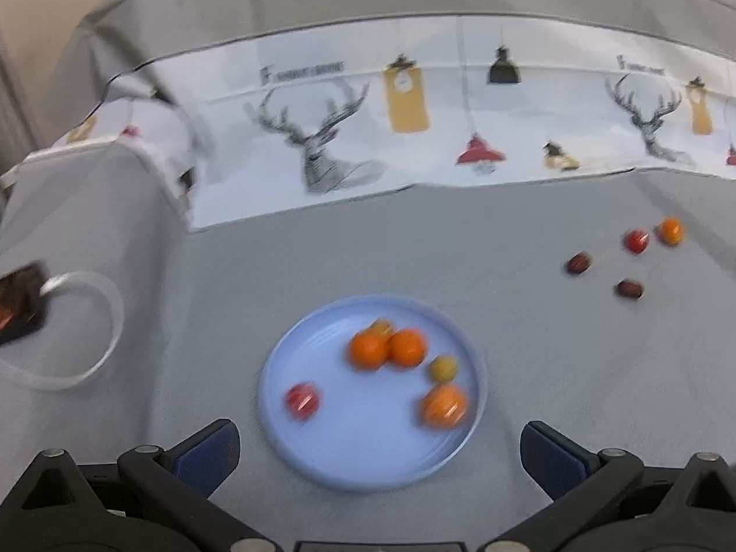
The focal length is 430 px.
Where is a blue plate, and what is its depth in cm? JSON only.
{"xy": [368, 439], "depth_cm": 36.8}
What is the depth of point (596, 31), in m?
0.56
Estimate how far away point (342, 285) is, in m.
0.49
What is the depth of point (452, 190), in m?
0.59
